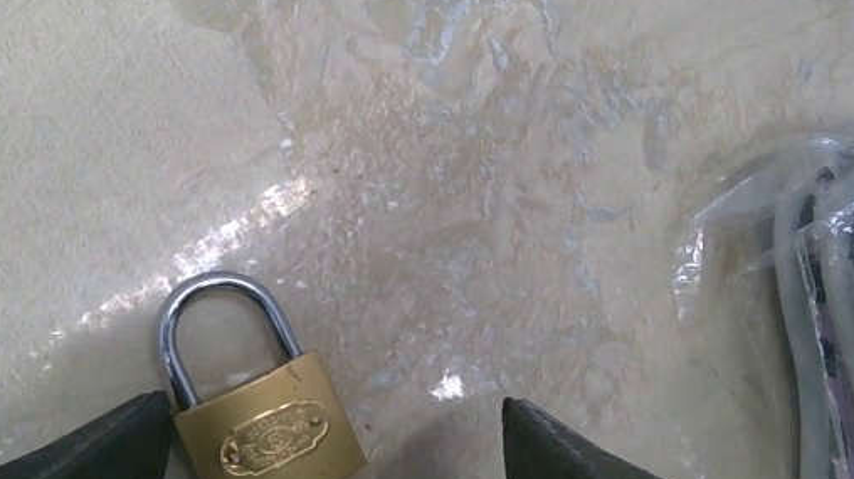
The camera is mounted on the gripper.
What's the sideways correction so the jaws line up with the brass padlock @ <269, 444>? left 14mm
